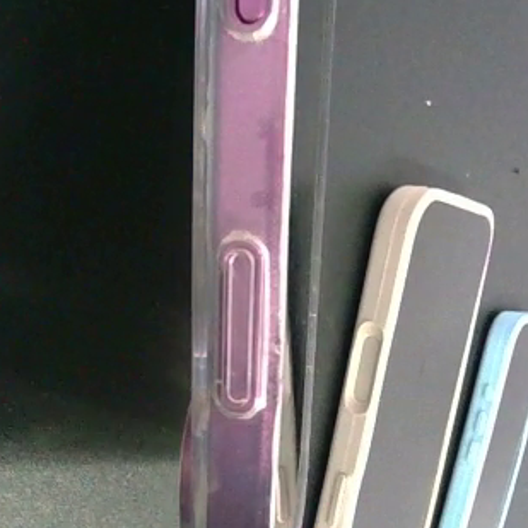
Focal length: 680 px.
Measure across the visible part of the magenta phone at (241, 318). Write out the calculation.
Actual span ≈ 1.0 cm
Edges: (194, 317), (284, 320)
Apparent span = √((284 - 194)² + (320 - 317)²) = 90 px
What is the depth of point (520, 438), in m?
0.356
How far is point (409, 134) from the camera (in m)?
0.194
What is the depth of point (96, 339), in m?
0.121
